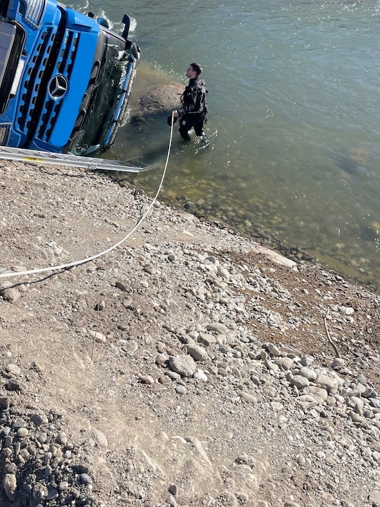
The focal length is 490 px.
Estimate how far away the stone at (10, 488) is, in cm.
340.2
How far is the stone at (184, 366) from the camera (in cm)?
496.1
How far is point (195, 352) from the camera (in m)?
5.199
